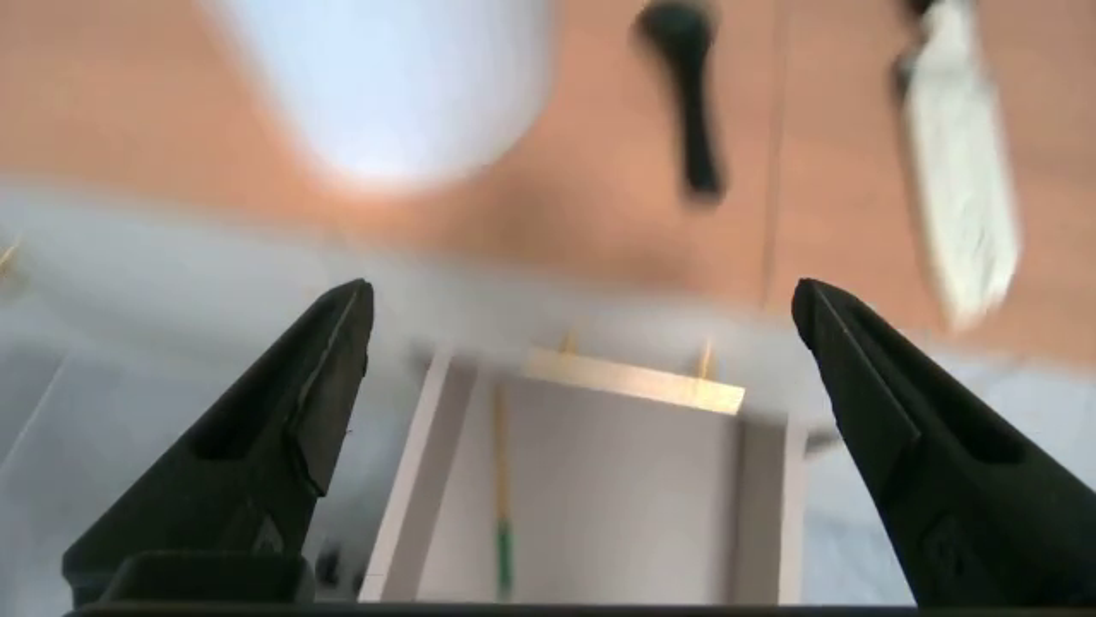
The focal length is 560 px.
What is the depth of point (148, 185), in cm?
29.7
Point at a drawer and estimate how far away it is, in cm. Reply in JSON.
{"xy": [656, 487], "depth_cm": 61.7}
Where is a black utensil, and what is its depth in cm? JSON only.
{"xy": [682, 28], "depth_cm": 32.1}
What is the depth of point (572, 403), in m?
0.65
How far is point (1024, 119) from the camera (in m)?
0.29
